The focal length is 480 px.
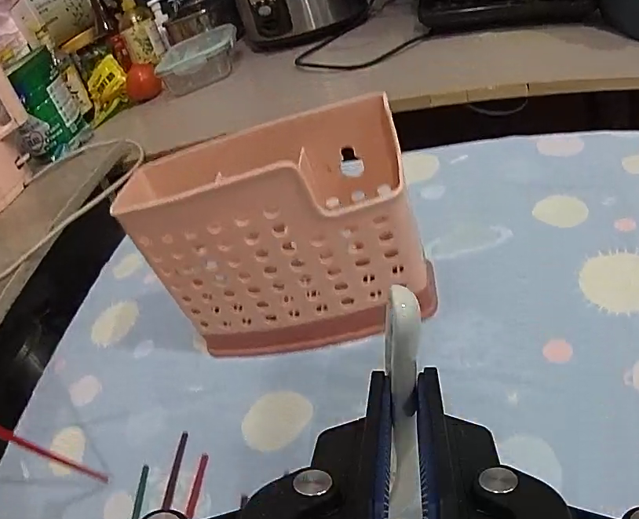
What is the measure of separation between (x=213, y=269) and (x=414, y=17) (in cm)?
69.4

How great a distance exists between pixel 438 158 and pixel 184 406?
33.8 cm

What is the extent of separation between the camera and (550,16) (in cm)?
61.0

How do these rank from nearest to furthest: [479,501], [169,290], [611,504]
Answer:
[479,501], [611,504], [169,290]

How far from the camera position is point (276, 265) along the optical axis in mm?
306

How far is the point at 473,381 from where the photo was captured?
0.283m

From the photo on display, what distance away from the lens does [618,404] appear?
232mm

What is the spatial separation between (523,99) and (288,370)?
1.472ft

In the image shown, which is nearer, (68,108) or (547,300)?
(547,300)

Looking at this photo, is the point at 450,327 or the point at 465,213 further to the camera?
the point at 465,213

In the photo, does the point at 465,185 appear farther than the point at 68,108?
No

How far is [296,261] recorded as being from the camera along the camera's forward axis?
307 millimetres

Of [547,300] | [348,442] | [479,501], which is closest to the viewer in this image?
[479,501]

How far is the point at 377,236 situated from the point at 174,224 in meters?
0.125

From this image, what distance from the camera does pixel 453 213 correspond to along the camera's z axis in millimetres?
409

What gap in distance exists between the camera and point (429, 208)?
425mm

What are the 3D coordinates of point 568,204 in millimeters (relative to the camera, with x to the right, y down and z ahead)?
(207, -48, 369)

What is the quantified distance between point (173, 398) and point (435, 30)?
64.2cm

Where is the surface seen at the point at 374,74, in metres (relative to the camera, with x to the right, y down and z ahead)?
(0.069, -0.251, 0.625)

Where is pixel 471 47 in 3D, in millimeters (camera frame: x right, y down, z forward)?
(204, -301, 616)

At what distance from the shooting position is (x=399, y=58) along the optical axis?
649 millimetres

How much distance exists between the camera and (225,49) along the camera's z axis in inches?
31.07

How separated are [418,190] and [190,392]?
0.894ft
